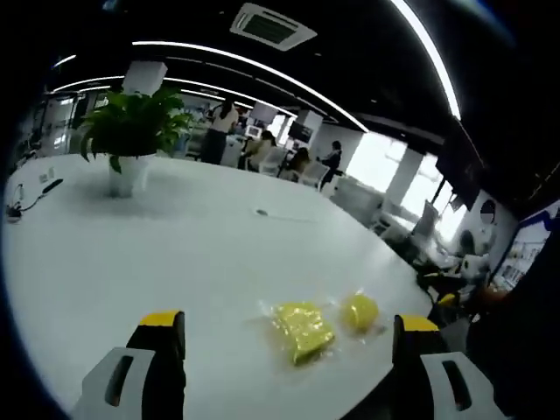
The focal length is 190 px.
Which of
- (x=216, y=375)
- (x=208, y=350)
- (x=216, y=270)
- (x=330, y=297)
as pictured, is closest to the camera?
(x=216, y=375)

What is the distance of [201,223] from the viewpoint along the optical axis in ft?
1.446

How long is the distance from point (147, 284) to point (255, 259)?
242 mm

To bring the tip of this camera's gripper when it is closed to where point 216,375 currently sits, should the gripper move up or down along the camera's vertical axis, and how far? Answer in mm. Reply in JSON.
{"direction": "down", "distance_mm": 134}

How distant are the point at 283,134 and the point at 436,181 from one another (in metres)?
4.971

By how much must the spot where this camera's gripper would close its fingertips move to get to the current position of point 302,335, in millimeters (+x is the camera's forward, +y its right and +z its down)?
(108, 21, 103)

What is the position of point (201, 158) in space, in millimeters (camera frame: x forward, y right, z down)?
(2442, -1327, -1039)

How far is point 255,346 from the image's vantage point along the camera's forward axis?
8.96 inches

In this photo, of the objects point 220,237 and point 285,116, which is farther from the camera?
point 285,116

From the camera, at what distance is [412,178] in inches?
162.12

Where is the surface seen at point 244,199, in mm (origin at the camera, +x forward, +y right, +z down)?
(700, -174, -110)

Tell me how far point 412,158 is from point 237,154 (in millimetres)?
4514

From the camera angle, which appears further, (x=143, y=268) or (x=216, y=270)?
(x=216, y=270)

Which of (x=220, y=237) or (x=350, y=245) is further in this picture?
(x=350, y=245)

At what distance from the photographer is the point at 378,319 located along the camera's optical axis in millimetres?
371

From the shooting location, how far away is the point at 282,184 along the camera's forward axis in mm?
1151

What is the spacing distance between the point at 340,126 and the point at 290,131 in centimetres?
341.7

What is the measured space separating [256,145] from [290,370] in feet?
10.358

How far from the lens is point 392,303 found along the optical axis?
45.4 centimetres

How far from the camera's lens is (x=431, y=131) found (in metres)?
2.887

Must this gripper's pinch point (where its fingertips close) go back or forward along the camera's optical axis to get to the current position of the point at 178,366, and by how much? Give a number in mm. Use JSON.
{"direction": "back", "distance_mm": 76}

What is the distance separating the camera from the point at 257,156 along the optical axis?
9.214ft

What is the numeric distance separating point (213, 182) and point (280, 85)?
16.888 ft

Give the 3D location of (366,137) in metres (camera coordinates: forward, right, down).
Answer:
(5.084, 2.452, -2.875)

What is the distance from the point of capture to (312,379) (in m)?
0.204

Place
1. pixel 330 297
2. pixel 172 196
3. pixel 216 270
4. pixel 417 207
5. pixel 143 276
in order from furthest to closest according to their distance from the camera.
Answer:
pixel 417 207 > pixel 172 196 > pixel 330 297 > pixel 216 270 > pixel 143 276

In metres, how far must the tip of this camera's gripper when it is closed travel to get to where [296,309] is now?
0.168
